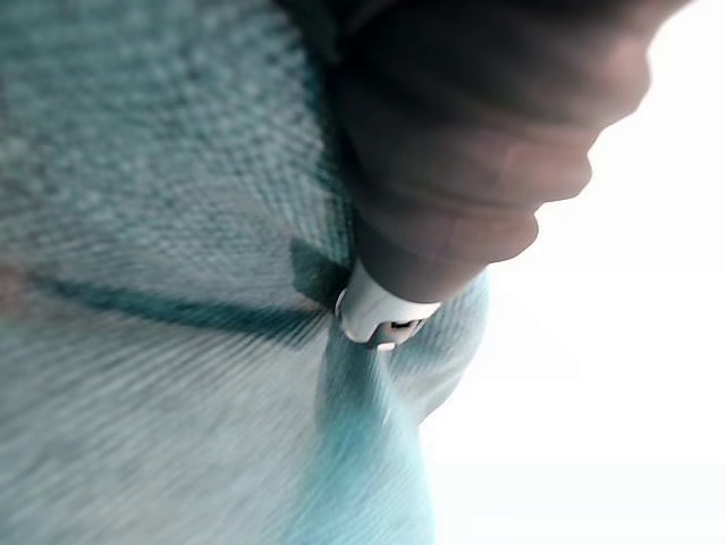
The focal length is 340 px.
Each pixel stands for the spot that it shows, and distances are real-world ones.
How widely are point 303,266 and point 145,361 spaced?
4.3 centimetres

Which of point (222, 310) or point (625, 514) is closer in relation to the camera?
point (222, 310)

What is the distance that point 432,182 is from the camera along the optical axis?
67 millimetres

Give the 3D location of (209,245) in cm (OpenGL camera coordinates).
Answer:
(-3.5, 0.8, -7.4)

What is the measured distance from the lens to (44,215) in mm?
61

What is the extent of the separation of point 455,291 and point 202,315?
0.062 m

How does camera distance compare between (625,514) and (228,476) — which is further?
(625,514)

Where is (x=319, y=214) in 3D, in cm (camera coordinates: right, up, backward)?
(-1.3, 1.7, -8.7)

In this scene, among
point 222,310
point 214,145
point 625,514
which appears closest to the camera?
point 214,145

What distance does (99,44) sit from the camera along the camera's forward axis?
4.5 centimetres

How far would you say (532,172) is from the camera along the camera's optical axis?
2.54 inches

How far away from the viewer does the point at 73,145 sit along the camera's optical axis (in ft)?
0.216

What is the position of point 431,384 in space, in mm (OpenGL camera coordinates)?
(26, -44, -148)

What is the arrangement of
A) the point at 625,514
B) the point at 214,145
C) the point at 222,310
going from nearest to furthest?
the point at 214,145
the point at 222,310
the point at 625,514

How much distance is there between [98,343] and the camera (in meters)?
0.061

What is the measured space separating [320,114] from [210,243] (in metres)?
0.036

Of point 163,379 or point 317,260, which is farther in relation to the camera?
point 317,260

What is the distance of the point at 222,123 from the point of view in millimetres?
61

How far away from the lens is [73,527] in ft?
0.206

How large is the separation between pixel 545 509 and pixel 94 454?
0.617 m

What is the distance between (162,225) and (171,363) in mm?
29

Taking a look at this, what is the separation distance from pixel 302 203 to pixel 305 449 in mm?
77

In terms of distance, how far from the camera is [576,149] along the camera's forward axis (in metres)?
0.062
